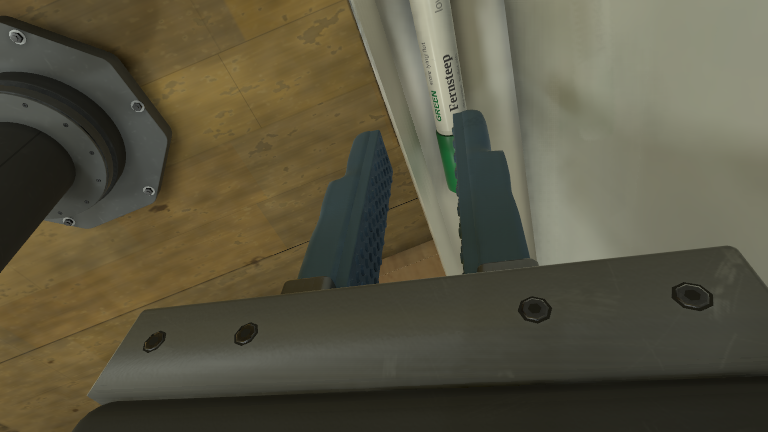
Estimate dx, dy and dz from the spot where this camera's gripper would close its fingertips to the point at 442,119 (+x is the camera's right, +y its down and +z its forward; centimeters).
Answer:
(1.6, -2.2, 5.2)

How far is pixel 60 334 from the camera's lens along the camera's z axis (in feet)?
4.09

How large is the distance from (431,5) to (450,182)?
3.71 inches

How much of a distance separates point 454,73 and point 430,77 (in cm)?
1.1

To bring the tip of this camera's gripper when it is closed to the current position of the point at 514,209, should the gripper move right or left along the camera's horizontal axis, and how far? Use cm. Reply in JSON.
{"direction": "right", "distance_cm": 1.7}

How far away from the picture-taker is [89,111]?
80.5cm

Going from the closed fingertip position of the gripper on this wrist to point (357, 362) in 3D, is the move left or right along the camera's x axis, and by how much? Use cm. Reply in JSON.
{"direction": "left", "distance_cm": 1.8}

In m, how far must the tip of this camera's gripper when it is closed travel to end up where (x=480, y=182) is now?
0.05

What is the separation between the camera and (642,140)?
5.11 inches

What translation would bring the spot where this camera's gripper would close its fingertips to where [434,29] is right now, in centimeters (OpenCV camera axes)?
(0.8, -5.5, 2.4)

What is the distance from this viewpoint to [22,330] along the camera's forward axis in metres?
1.21

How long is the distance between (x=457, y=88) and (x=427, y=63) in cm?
1.9

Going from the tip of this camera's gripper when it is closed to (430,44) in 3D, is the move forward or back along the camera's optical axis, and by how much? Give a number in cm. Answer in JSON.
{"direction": "forward", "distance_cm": 2.8}

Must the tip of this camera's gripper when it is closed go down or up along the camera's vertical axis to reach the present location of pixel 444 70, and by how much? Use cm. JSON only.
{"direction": "up", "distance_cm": 4.1}

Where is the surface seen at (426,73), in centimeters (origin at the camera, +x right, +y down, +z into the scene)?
(2.1, -6.9, 19.2)

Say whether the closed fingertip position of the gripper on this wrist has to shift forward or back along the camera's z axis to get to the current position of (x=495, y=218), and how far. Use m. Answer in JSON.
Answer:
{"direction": "back", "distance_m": 0.056}

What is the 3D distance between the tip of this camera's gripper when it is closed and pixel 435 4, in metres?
0.07

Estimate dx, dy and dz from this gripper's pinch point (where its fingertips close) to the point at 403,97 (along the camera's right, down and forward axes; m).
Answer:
(-0.004, -0.034, 0.056)

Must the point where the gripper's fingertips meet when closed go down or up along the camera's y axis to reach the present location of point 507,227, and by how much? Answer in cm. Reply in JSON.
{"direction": "down", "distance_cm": 3.0}

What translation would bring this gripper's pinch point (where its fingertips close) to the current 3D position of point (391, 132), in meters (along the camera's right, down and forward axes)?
(0.006, -0.194, 0.905)
